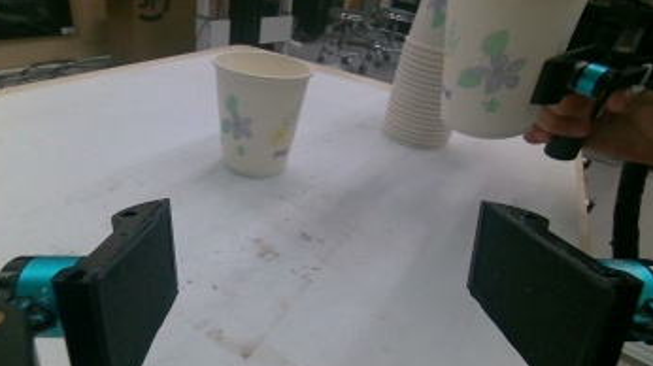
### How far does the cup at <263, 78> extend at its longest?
approx. 10.1 cm

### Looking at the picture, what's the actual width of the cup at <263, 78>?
approx. 5.8 cm

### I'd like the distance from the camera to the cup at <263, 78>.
approx. 27.0 cm

